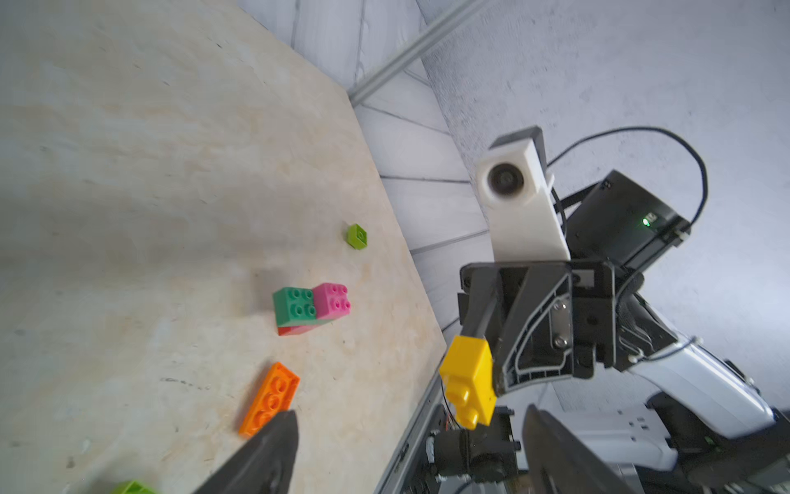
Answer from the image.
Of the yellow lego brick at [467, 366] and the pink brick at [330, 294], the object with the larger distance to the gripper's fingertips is the pink brick.
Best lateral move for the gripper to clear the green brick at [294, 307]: right.
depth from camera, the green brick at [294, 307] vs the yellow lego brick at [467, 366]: farther
